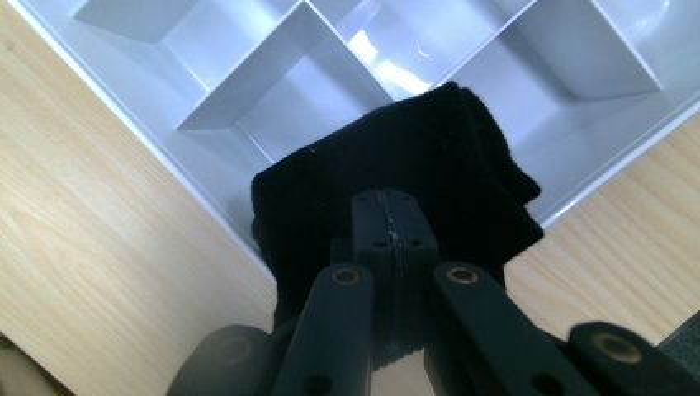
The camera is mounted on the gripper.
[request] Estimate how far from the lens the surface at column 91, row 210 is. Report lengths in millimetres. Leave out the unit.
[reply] 218
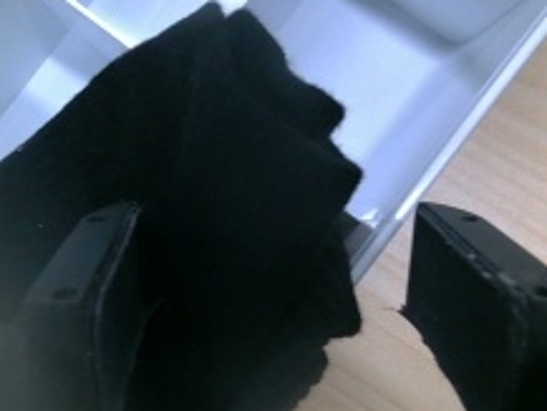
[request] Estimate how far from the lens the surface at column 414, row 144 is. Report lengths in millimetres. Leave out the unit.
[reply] 164
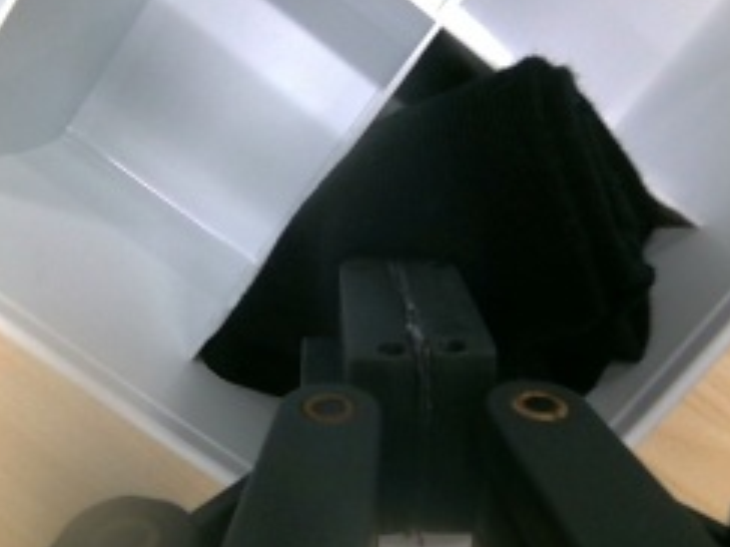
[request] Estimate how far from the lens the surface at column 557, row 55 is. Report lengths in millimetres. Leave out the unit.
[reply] 164
